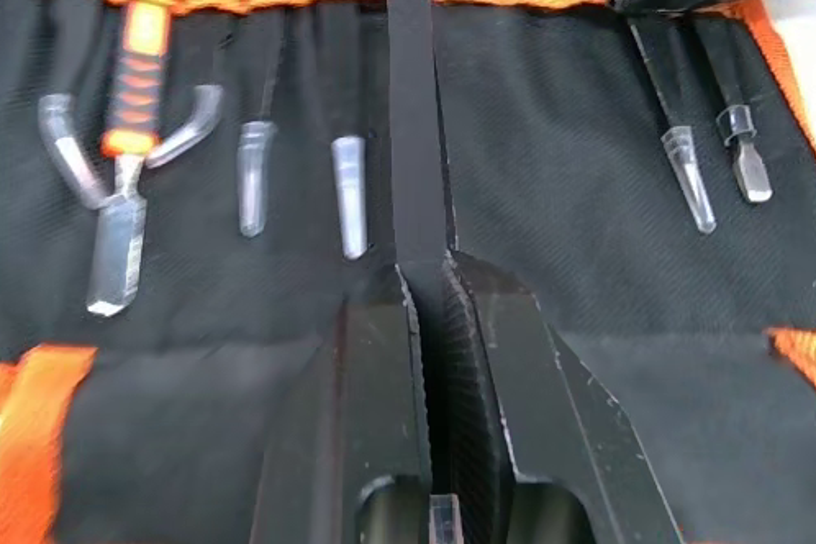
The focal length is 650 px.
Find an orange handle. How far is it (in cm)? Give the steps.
Location: (145, 35)
Endpoints: (115, 78), (162, 82)
Size in the image = √((162 - 115)² + (82 - 78)²) = 47 px
True size ≈ 1.0 cm
Depth = focal length × true size / size in the image = 650 × 1.0 / 47 = 13.8 cm
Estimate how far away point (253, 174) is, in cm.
13.8
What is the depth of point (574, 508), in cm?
5.6
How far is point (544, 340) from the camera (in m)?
0.07
